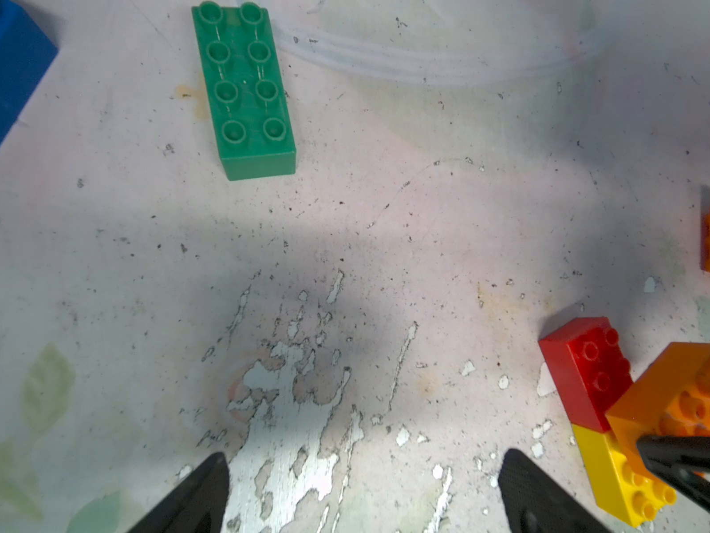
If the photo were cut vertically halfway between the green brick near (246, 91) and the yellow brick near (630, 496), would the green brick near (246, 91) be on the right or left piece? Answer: left
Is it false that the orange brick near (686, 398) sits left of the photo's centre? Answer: yes
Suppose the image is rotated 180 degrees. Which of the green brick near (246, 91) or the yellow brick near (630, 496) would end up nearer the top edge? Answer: the yellow brick
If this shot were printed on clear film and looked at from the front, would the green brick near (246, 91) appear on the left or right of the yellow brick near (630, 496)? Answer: left
